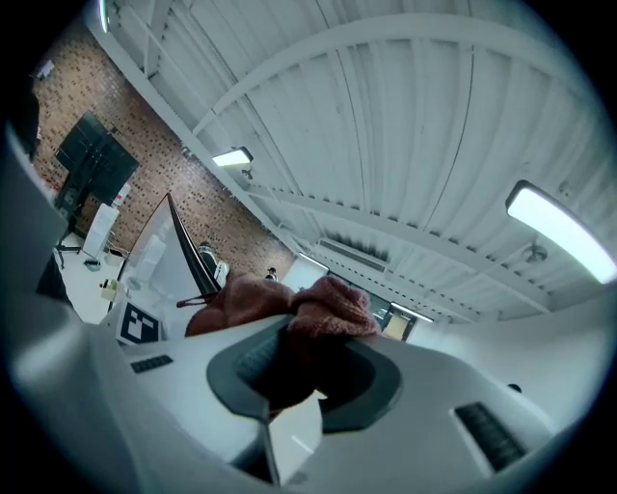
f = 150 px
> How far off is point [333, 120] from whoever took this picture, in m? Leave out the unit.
0.924
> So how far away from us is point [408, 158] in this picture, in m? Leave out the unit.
0.853
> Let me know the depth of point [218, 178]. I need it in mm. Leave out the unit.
2580
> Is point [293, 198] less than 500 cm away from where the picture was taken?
yes
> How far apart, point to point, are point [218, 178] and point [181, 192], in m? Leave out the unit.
0.784
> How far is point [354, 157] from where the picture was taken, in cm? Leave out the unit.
114.9
